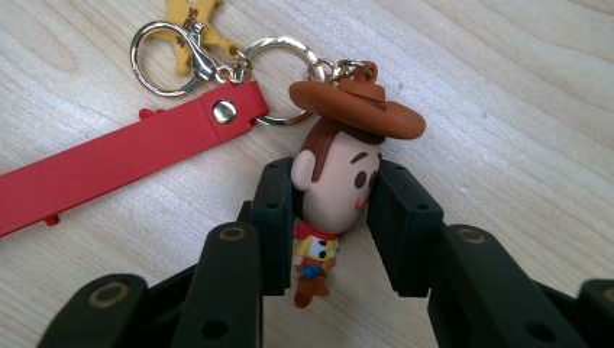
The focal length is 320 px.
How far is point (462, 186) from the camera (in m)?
0.115
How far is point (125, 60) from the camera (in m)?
0.104
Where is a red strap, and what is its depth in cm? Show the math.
Pixel: (76, 176)
Edges: (117, 131), (137, 179)
Size in the image = √((137 − 117)² + (179 − 131)²) = 52 px
True size ≈ 1.6 cm
Depth = focal length × true size ÷ size in the image = 320 × 1.6 ÷ 52 = 9.8 cm
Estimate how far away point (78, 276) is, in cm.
10.7
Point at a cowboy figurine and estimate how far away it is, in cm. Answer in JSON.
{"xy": [335, 164], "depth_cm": 8.4}
